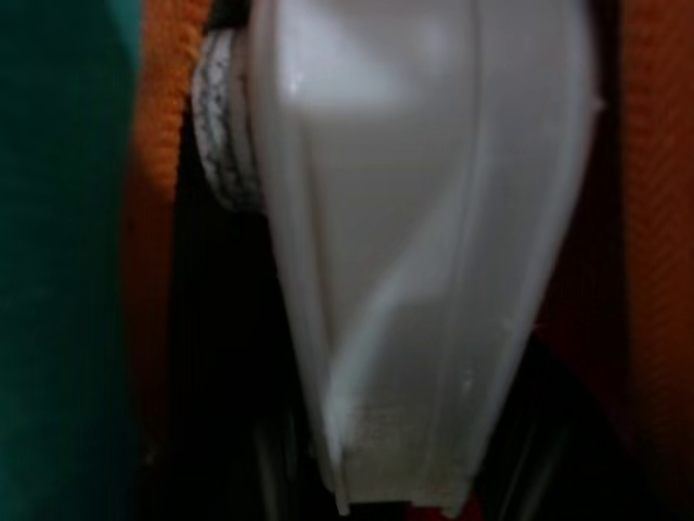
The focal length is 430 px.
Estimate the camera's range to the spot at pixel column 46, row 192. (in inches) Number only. 1.7
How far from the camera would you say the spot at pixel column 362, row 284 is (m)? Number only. 0.054
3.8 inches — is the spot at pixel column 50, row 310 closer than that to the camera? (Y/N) Y
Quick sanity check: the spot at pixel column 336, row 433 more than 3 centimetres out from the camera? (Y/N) Y
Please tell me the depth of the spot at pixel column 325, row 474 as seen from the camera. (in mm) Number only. 73
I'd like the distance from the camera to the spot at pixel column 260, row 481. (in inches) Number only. 2.3
